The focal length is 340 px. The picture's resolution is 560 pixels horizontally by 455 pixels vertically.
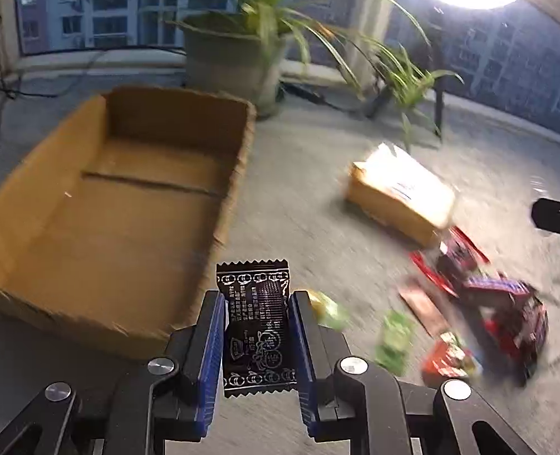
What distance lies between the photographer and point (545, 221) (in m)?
0.16

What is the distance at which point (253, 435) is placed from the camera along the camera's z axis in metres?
0.18

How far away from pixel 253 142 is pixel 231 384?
1.068 ft

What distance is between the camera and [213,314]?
10.5cm

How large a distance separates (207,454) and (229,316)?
11.1cm

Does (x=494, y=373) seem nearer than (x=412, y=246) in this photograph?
Yes

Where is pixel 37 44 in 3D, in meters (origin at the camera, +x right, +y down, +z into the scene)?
(-0.470, -0.355, 0.475)

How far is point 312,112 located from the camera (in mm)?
484

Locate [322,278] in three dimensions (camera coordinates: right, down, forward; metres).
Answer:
(0.034, 0.041, 0.273)

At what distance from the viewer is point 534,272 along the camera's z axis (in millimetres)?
324

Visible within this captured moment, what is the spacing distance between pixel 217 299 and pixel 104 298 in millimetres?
146

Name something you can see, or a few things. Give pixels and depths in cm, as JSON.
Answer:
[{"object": "open cardboard box", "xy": [108, 209], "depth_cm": 27.5}, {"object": "black printed snack packet", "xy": [257, 332], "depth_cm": 11.8}, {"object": "flat tan package", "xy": [402, 192], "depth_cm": 32.1}, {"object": "potted plant", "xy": [240, 59], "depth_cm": 36.2}, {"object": "smaller plant", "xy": [408, 87], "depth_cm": 41.8}]

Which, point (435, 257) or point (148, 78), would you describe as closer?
point (435, 257)

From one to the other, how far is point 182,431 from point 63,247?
229mm

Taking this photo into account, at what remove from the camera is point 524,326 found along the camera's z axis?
23.1cm

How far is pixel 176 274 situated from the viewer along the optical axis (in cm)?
24.5

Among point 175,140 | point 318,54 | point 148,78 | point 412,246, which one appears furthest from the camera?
point 318,54

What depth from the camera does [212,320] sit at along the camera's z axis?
103mm
